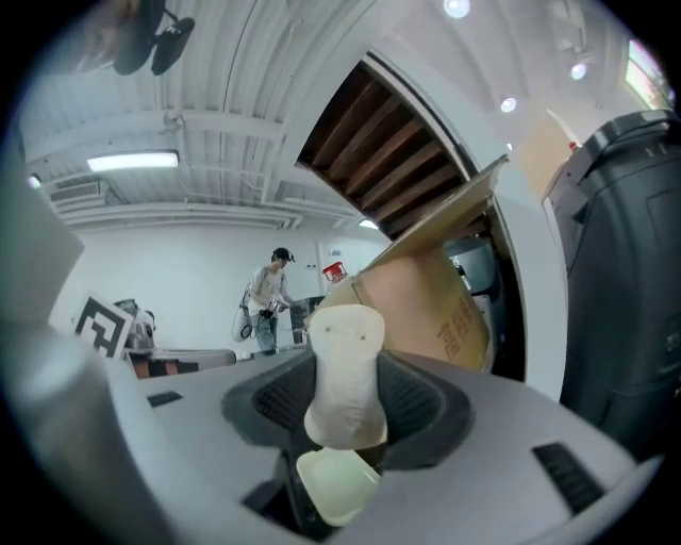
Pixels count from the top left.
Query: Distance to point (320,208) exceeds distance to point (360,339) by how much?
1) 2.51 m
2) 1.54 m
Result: 1
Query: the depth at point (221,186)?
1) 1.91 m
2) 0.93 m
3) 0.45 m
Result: 1
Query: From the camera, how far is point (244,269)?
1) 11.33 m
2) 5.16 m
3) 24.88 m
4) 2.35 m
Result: 4
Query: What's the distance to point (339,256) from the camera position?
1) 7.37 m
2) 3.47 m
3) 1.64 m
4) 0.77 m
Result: 2
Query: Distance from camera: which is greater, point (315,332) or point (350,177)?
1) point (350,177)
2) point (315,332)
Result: 1
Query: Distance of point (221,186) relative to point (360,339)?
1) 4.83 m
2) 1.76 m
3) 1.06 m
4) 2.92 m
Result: 4
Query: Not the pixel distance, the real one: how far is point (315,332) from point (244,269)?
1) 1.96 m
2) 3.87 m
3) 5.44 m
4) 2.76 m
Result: 4
